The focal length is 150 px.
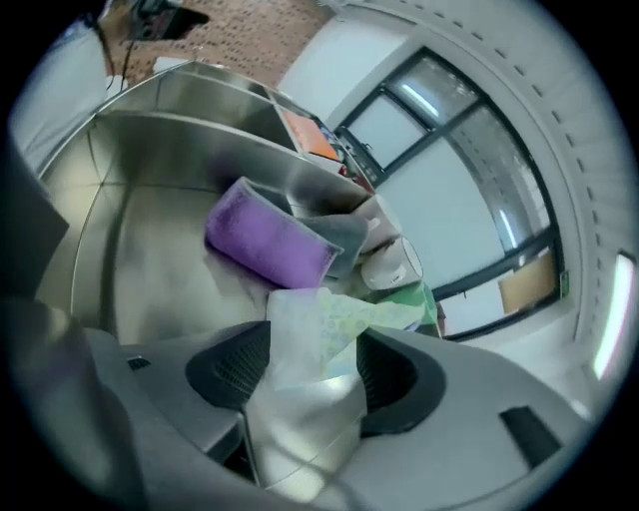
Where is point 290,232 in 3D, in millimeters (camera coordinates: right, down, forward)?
(-27, -19, 138)

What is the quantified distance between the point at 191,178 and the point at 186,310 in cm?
14.4

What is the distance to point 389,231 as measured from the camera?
0.809 ft

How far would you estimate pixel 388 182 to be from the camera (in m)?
1.780

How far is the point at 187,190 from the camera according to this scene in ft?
0.448

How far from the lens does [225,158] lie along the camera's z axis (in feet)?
0.431

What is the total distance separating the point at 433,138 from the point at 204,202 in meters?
2.197

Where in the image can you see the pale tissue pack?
(297, 339)

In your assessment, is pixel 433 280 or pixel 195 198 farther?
pixel 433 280

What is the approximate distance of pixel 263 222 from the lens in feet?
0.417

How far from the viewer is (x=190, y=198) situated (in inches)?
5.32

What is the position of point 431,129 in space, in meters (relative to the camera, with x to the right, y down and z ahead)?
(1.296, -1.415, 1.197)

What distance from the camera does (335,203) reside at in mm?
282

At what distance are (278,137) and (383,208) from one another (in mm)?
217

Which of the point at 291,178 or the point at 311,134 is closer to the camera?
the point at 291,178

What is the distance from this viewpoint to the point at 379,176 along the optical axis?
1.762 m

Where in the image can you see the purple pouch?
[269, 239]

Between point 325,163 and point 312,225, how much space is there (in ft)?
0.473

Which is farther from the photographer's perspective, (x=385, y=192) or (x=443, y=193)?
(x=385, y=192)
